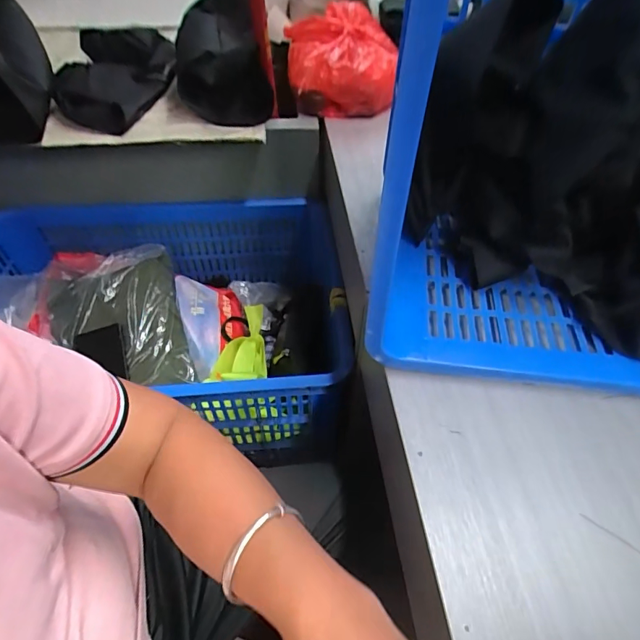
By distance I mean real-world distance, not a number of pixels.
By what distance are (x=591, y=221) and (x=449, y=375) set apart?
21.4cm

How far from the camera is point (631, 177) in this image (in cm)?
40.0

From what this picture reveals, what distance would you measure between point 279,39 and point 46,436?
90.4cm

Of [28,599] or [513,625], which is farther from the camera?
[513,625]

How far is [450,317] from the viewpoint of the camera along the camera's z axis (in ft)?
1.55

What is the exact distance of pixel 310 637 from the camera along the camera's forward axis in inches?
7.84

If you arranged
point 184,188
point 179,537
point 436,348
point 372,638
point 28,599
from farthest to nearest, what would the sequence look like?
point 184,188
point 436,348
point 179,537
point 28,599
point 372,638

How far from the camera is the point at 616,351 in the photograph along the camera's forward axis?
0.43m

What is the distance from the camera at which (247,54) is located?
676mm

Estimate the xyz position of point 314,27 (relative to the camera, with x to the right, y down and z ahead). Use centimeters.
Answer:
(-0.8, -50.1, 78.4)

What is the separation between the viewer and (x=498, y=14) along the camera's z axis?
38.5cm

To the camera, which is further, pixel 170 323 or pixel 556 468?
pixel 170 323

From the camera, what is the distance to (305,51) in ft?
2.51

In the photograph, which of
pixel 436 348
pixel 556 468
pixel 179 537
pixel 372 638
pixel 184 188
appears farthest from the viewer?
pixel 184 188

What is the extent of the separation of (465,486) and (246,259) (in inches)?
26.67

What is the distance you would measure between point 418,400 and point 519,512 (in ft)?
0.41

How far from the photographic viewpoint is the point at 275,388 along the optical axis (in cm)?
59.3

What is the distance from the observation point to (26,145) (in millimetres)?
675

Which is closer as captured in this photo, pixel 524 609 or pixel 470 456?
pixel 524 609

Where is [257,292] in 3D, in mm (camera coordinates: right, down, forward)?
(-133, -58, 953)

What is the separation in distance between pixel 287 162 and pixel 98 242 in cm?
39.4

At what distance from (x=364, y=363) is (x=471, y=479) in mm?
212

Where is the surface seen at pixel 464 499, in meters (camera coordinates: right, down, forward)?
(0.120, 0.149, 0.356)
